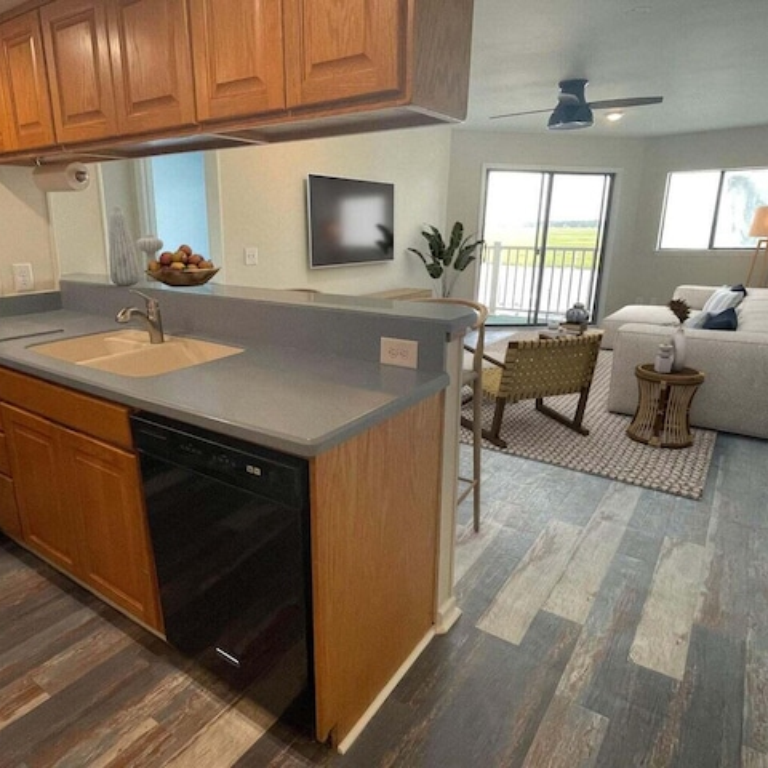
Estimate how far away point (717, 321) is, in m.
3.754
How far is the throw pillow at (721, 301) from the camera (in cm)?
491.0
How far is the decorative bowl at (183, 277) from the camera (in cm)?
229.3
